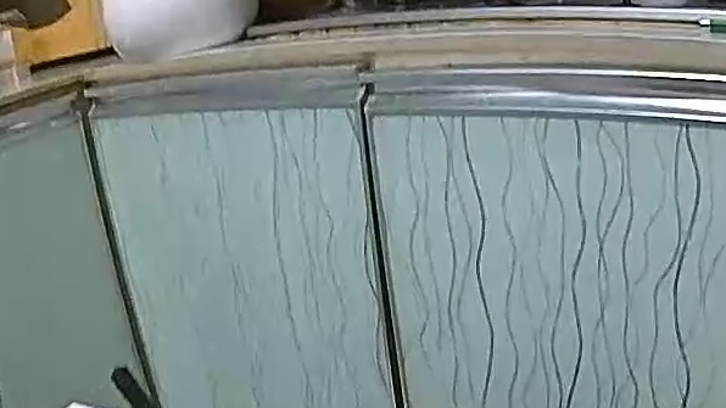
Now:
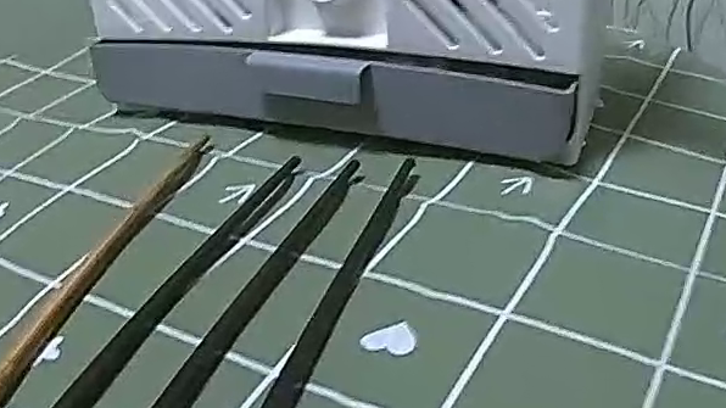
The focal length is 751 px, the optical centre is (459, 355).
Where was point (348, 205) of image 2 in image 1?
out of view
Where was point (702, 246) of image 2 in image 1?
out of view
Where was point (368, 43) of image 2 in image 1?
out of view
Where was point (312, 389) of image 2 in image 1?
out of view
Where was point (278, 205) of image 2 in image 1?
out of view
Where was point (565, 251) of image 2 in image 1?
out of view
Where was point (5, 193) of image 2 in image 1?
out of view
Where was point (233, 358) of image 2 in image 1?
out of view
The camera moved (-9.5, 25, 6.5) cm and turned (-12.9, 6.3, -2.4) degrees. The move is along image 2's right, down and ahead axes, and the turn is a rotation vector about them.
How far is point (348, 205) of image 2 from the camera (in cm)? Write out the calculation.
Match in image 1: out of view, so can't triangulate
Depth ≈ 26.7 cm
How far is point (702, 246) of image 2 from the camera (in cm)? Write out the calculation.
Match in image 1: out of view, so can't triangulate
Depth ≈ 25.7 cm
